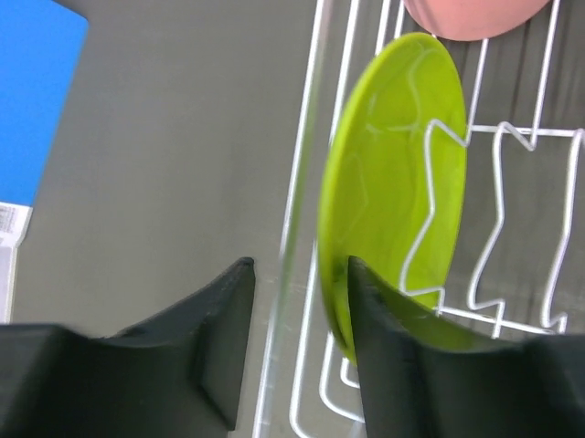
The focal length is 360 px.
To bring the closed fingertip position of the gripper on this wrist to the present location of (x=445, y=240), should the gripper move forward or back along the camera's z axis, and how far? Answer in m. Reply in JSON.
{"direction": "forward", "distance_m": 0.056}

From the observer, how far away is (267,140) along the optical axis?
27.5 centimetres

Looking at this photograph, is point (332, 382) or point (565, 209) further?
point (332, 382)

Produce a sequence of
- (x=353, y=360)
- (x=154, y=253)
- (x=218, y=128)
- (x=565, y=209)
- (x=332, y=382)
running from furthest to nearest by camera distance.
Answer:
1. (x=154, y=253)
2. (x=218, y=128)
3. (x=332, y=382)
4. (x=565, y=209)
5. (x=353, y=360)

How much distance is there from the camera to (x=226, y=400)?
0.327 feet

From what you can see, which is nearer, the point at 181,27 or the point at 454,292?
the point at 454,292

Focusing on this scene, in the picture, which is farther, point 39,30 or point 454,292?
point 39,30

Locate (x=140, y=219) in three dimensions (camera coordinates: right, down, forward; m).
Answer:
(-0.142, 0.000, 0.322)

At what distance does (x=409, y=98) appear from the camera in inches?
5.96

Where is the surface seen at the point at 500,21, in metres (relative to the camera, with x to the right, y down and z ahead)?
(0.110, -0.108, 0.192)

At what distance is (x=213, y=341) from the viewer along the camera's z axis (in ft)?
0.282

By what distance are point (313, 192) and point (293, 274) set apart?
6.2cm

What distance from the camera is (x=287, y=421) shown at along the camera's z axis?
0.882ft

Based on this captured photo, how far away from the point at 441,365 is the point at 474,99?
21.0 centimetres

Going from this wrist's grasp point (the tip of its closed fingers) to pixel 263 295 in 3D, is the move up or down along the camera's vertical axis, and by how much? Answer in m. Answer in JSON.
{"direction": "down", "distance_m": 0.039}

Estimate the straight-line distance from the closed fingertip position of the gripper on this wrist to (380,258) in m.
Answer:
0.037

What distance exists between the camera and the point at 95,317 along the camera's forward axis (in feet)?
1.125

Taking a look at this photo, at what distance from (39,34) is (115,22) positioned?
0.228 ft

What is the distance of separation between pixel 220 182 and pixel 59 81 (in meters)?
0.214

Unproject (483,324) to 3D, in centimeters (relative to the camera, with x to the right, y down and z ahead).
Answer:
(11.3, 6.4, 21.5)

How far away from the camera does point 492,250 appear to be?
21.5 centimetres

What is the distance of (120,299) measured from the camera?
33.1 centimetres

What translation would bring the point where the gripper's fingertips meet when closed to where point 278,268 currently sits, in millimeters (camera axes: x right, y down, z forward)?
(-15, 18, 122)

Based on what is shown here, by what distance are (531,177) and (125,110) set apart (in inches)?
13.01

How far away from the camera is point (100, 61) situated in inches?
13.48

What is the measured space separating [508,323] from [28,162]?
1.454 ft

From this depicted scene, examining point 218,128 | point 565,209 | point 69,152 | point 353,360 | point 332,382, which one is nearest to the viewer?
point 353,360
